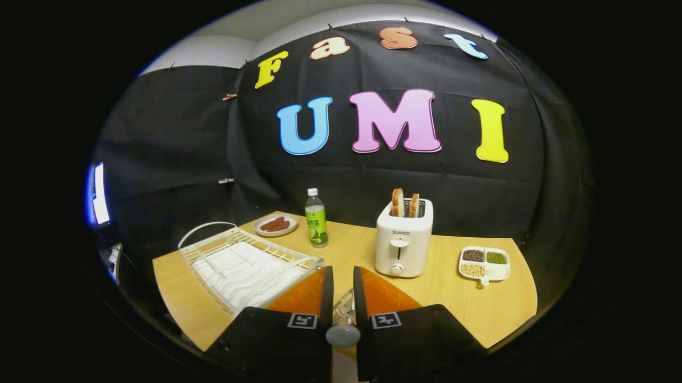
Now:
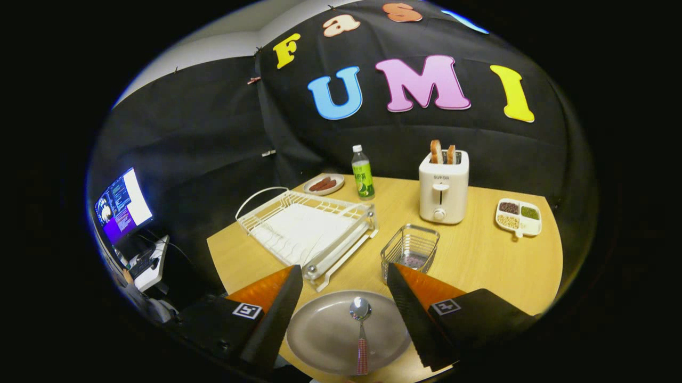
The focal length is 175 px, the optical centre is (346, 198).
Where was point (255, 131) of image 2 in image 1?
[217, 153]
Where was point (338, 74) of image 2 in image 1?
[309, 104]
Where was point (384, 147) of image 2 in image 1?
[344, 189]
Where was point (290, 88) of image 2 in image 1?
[261, 112]
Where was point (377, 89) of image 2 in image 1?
[346, 125]
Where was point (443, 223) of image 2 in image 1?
[400, 277]
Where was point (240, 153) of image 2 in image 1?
[198, 175]
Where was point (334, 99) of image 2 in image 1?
[300, 132]
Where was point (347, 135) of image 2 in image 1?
[306, 173]
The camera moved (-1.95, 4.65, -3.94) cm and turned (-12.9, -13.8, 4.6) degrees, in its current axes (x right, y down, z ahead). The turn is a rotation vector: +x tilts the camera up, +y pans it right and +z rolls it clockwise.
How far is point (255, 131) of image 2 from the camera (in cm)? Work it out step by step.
In image 1: (217, 153)
Lens distortion: too large to triangulate
Estimated depth ≈ 94.0 cm
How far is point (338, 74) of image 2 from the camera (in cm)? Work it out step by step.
In image 1: (309, 104)
Lens distortion: too large to triangulate
Estimated depth ≈ 62.1 cm
